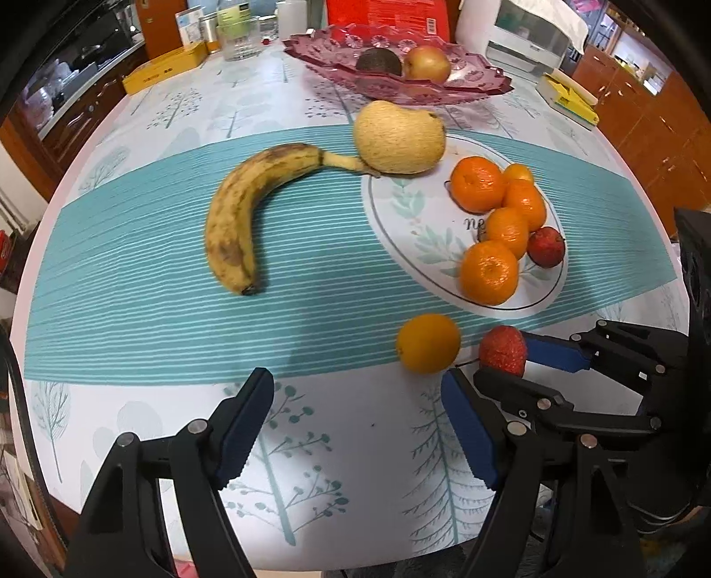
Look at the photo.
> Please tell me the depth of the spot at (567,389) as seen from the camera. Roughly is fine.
Somewhere near 15 centimeters.
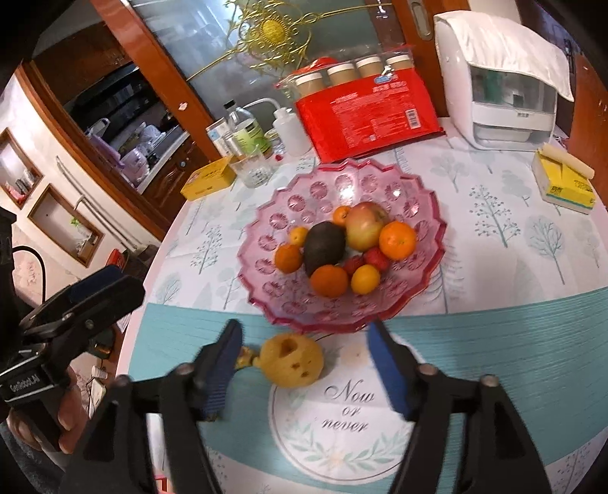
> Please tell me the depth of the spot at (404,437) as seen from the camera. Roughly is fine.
Somewhere near 18 centimeters.
